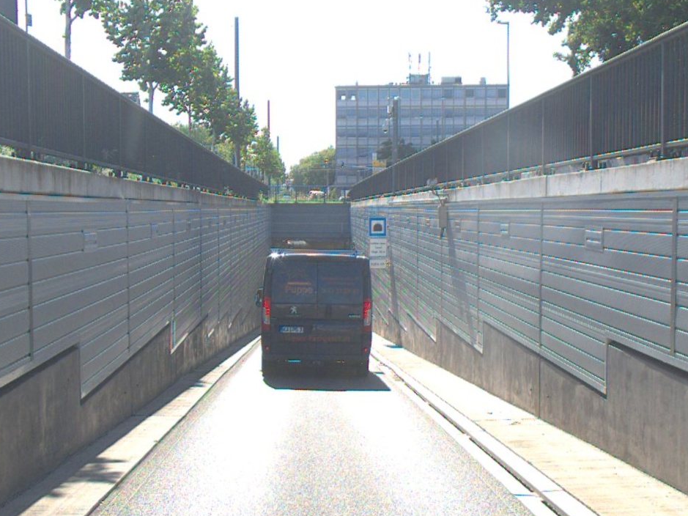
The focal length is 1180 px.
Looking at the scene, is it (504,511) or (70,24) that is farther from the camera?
(70,24)

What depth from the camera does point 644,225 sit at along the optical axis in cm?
988

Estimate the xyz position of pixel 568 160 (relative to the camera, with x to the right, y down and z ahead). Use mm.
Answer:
(2588, -1067, 13671)

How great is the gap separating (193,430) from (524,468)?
4.15 meters

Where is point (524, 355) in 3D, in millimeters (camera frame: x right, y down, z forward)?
(2327, 1191, 15231)

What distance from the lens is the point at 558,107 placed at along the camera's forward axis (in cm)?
1421

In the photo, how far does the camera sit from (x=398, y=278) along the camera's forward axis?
35.3 meters

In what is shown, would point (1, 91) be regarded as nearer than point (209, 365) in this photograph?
Yes

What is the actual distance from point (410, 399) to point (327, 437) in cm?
507

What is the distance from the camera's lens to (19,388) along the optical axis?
8.37 m

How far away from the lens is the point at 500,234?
55.9 ft

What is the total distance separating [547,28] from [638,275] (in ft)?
125

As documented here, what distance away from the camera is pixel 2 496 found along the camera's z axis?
7.83m

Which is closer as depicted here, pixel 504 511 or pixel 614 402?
pixel 504 511

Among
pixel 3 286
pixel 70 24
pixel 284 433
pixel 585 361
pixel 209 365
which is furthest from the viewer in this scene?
pixel 209 365

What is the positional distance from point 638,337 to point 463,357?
10992 mm

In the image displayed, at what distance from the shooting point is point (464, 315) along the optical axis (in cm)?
2094

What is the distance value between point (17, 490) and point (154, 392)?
7.64m

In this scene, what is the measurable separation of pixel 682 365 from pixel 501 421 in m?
5.34

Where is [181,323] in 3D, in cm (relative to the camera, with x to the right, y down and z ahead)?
(-273, 105, 1985)

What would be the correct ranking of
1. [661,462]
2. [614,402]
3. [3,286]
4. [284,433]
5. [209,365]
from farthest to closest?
[209,365] > [284,433] > [614,402] > [661,462] > [3,286]

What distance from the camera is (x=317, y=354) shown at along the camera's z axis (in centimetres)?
2091

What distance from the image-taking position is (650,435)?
9.74 metres
